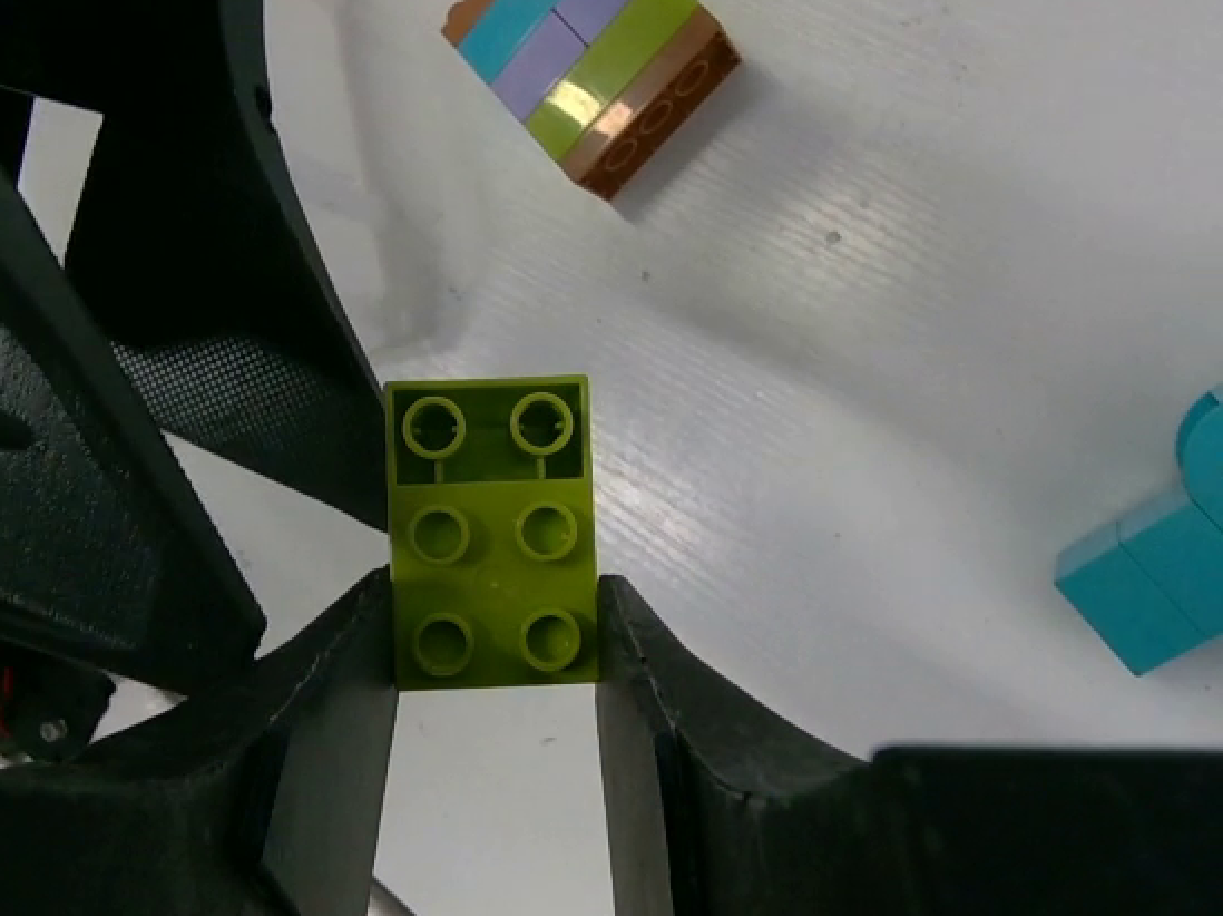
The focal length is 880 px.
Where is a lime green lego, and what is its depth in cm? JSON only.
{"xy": [491, 455], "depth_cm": 13.6}
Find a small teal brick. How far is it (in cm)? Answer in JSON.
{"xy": [1132, 616], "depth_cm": 22.3}
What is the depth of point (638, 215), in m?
0.304
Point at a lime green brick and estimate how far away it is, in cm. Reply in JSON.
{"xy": [662, 3], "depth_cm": 26.3}
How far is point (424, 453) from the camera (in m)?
0.134
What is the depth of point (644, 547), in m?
0.314
